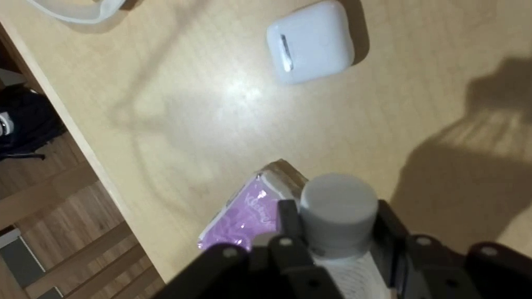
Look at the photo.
Input: Fingers open to 6 cm. Is the white cap at (338, 198) too wide for them?
a) Yes
b) No
Output: b) No
Input: Quick one: is the small white case at (311, 44) farther from the lens than the white cap at (338, 198), or closer?
a) farther
b) closer
Output: a) farther
Input: The small white case at (311, 44) doesn't move. Which direction in the frame, up or down, does the white cap at (338, 198) have to travel to reach it?
a) up
b) down
Output: a) up
